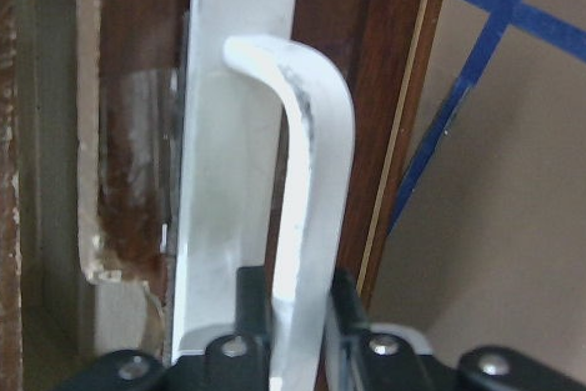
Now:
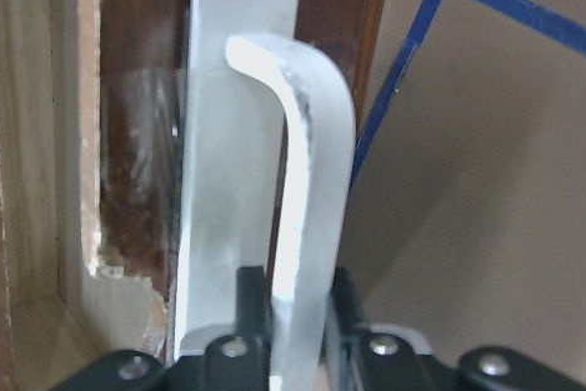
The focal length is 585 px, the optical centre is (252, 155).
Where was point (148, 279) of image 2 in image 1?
moved
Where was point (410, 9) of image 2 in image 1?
[464, 44]
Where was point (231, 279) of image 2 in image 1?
moved
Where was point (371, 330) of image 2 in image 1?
on the gripper
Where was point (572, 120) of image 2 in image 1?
out of view
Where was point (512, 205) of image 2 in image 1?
[578, 265]
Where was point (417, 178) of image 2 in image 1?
[465, 227]
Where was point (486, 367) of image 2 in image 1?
on the gripper
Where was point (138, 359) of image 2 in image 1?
on the gripper
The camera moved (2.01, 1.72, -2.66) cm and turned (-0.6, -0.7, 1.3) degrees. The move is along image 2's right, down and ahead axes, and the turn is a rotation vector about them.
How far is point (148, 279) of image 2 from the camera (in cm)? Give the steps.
In image 1: it moved, so can't triangulate
Estimated depth ≈ 14.4 cm
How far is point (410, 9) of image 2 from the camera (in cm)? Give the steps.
In image 1: (464, 44)
Lens distortion: small
With the camera's turn undone = (464, 44) rotated by (0.6, 0.7, -1.3) degrees = (470, 32)
Disparity in x = 470 - 410 = 60 px
Pixels from centre = 470 - 252 = 218 px
Depth = (focal length · move right - pixels from centre · move ahead) / disparity = (585 · 2.01 - 218 · (-2.66)) / 60 = (1175.85 - (-579.88)) / 60 = 1755.73 / 60 = 29.3 cm
